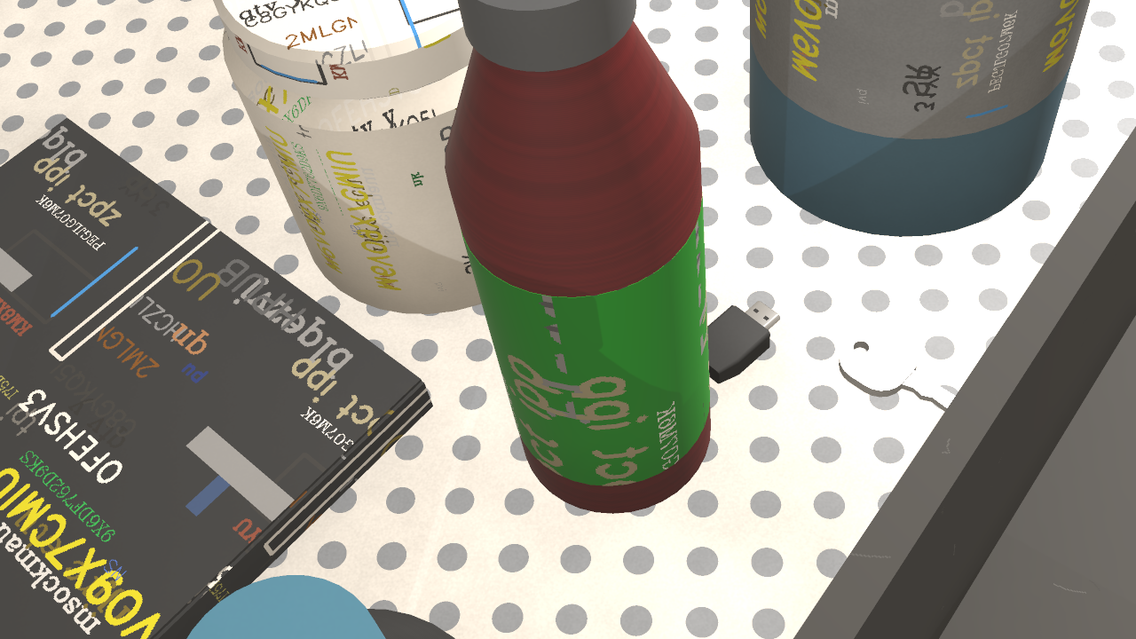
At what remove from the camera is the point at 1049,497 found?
30.2 centimetres

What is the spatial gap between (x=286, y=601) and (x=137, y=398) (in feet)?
0.588

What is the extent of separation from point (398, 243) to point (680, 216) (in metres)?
0.110

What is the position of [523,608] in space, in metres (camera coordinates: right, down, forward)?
(-0.011, 0.070, 0.304)

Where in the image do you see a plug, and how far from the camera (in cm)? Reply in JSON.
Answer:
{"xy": [738, 339], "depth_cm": 33.3}

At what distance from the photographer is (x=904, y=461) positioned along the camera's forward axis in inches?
12.42

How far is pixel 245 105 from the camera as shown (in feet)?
1.025

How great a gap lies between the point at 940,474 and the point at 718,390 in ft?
0.502

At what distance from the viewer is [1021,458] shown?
250mm

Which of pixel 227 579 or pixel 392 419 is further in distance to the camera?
pixel 392 419

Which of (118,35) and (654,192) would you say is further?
(118,35)

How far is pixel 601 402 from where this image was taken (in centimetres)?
27.3

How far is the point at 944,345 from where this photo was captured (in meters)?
0.334

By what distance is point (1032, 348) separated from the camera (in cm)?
19.1

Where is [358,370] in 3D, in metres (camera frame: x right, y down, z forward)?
(-0.056, 0.014, 0.335)

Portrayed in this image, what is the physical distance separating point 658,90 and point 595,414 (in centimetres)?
8.1

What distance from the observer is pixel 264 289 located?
1.163ft

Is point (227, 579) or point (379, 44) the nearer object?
point (379, 44)
